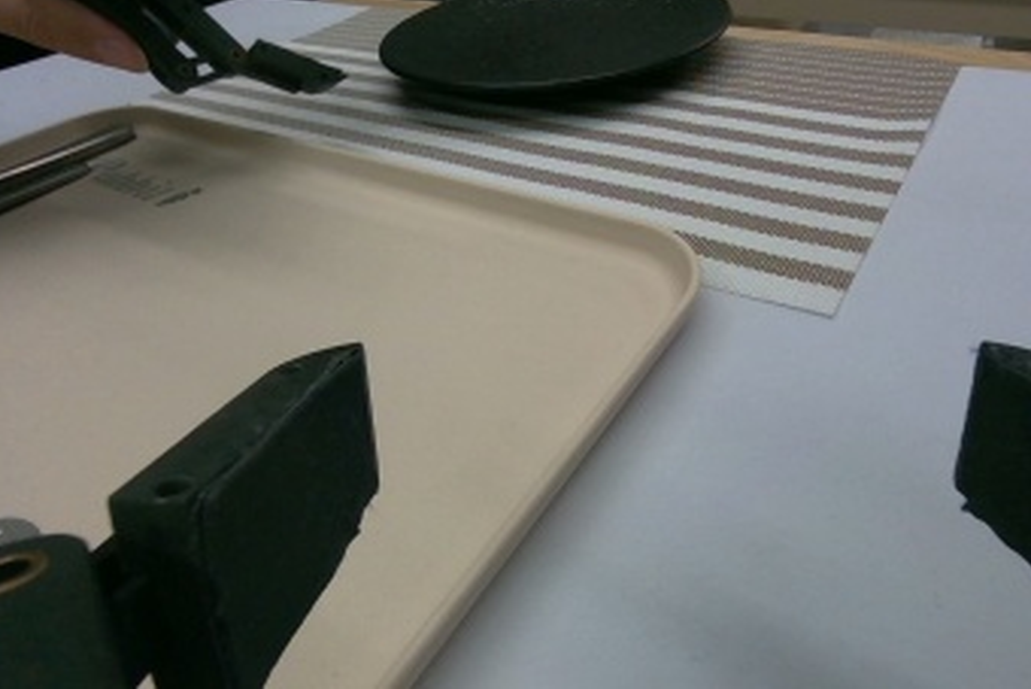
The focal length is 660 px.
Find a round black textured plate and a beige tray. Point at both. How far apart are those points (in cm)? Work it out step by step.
Round black textured plate: pixel (568, 31), depth ≈ 41.6 cm
Beige tray: pixel (513, 298), depth ≈ 22.2 cm
Gap in the image plane ≈ 17.6 cm
Depth gap = 41.6 − 22.2 = 19.4 cm
Total distance = √(gap in the image plane² + depth gap²) = √(17.6² + 19.4²) = 26.2 cm
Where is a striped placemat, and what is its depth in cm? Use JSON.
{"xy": [750, 150], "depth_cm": 29.6}
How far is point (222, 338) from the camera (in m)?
0.219
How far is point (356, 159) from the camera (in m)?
0.296
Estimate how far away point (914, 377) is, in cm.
18.5
